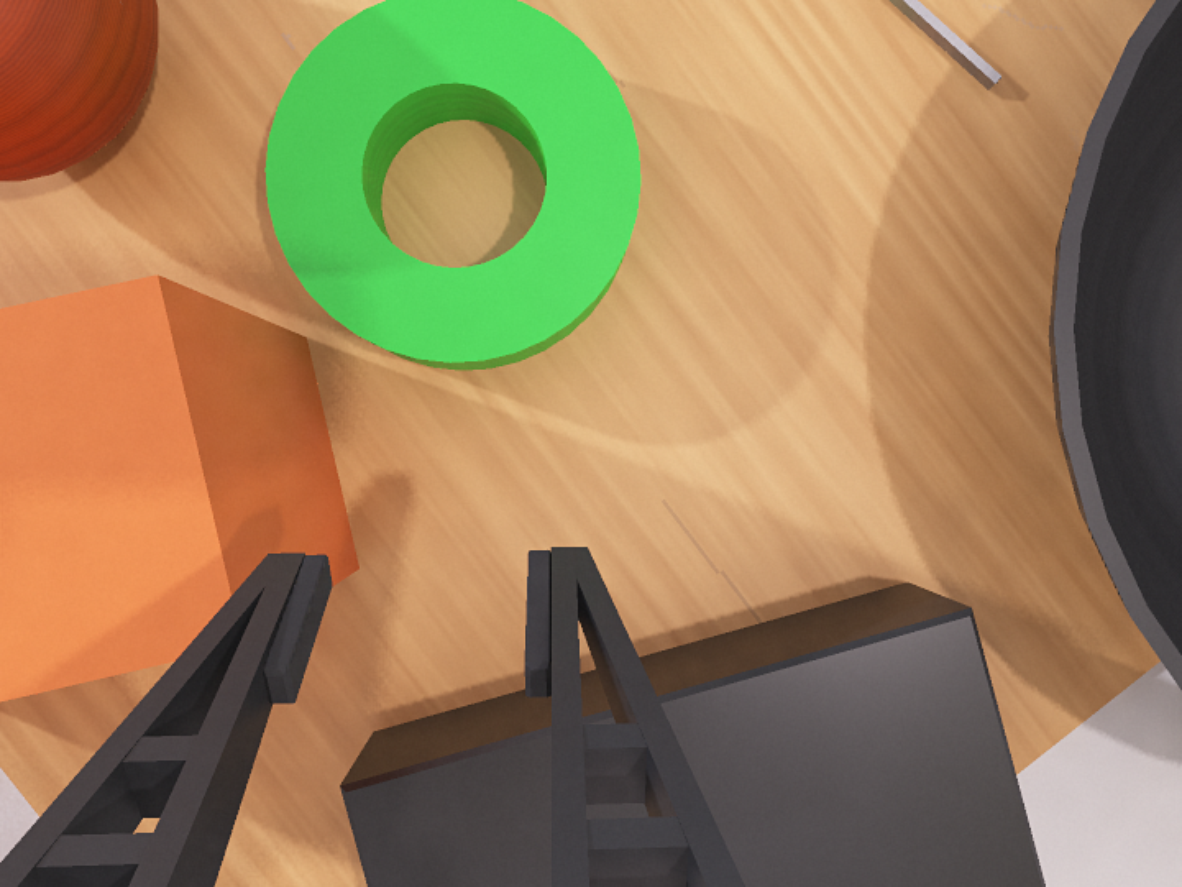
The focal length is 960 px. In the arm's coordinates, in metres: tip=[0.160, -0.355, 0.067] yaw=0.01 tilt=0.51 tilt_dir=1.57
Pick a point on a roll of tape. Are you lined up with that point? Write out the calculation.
Roll of tape: at (419, 89)
Where the gripper would land: (486, 509)
Error right in the image ~ -0.009 m
Error up in the image ~ 0.074 m
Image right, in the arm's axes = (cos(yaw), sin(yaw)) = (cos(0.01), sin(0.01)) = (1.000, 0.010)
Image up, in the arm's axes = (-sin(yaw), cos(yaw)) = (-0.010, 1.000)
Move = error right * image right + error up * image up = -0.009 * (1.000, 0.010) + 0.074 * (-0.010, 1.000) = (-0.010, 0.074) m
Goal = tip + move = (0.160, -0.355) + (-0.010, 0.074) = (0.150, -0.281) m
Distance to move = sqrt((-0.010)**2 + 0.074**2) = 0.075 m
Lined up (within 0.02 m)? 0.075 >= 0.02, so no
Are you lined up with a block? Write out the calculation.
Block: at (148, 475)
Where the gripper would land: (486, 509)
Error right in the image ~ -0.036 m
Error up in the image ~ 0.010 m
Image right, in the arm's axes = (cos(yaw), sin(yaw)) = (cos(0.01), sin(0.01)) = (1.000, 0.010)
Image up, in the arm's axes = (-sin(yaw), cos(yaw)) = (-0.010, 1.000)
Move = error right * image right + error up * image up = -0.036 * (1.000, 0.010) + 0.010 * (-0.010, 1.000) = (-0.036, 0.010) m
Goal = tip + move = (0.160, -0.355) + (-0.036, 0.010) = (0.124, -0.345) m
Distance to move = sqrt((-0.036)**2 + 0.010**2) = 0.037 m
Lined up (within 0.02 m)? 0.037 >= 0.02, so no
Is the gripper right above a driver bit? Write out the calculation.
Driver bit: at (949, 41)
Where the gripper would land: (486, 509)
Error right in the image ~ 0.091 m
Error up in the image ~ 0.089 m
Image right, in the arm's axes = (cos(yaw), sin(yaw)) = (cos(0.01), sin(0.01)) = (1.000, 0.010)
Image up, in the arm's axes = (-sin(yaw), cos(yaw)) = (-0.010, 1.000)
Move = error right * image right + error up * image up = 0.091 * (1.000, 0.010) + 0.089 * (-0.010, 1.000) = (0.090, 0.090) m
Goal = tip + move = (0.160, -0.355) + (0.090, 0.090) = (0.250, -0.265) m
Distance to move = sqrt(0.090**2 + 0.090**2) = 0.127 m
Lined up (within 0.02 m)? 0.127 >= 0.02, so no
